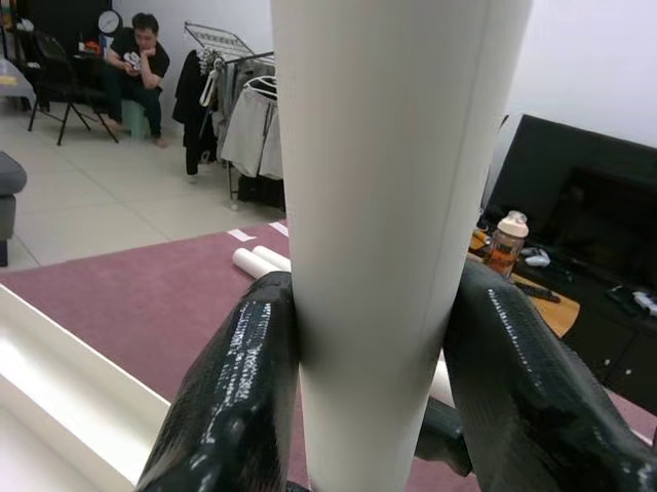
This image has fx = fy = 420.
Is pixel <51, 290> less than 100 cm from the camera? Yes.
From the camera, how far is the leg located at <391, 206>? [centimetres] About 6.4 cm.
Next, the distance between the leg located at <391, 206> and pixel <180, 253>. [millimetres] About 636 mm.
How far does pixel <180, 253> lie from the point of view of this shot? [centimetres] About 65.0 cm.
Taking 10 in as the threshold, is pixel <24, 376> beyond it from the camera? Yes.
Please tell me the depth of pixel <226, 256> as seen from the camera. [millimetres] About 666 mm.
